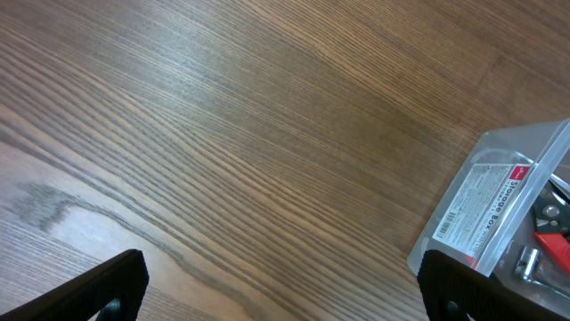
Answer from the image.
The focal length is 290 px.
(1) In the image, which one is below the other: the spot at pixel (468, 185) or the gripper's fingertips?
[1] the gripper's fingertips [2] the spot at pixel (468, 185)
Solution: [1] the gripper's fingertips
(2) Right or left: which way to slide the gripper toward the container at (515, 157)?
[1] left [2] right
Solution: [2] right
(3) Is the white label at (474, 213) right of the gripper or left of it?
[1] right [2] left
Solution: [1] right
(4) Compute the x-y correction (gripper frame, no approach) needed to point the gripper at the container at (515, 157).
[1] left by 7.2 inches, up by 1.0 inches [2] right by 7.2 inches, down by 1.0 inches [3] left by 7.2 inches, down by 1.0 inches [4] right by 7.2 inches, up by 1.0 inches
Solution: [2] right by 7.2 inches, down by 1.0 inches
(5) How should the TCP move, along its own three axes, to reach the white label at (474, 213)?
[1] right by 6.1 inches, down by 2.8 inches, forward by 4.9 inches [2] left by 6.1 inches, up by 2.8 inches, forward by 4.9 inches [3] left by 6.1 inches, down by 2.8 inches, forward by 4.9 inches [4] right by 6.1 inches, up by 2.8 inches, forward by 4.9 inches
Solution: [1] right by 6.1 inches, down by 2.8 inches, forward by 4.9 inches
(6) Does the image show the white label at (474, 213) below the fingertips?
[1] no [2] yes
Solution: [1] no
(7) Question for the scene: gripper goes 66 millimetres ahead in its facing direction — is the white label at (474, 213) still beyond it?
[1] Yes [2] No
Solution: [1] Yes
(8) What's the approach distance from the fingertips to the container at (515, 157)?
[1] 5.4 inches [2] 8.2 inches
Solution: [1] 5.4 inches
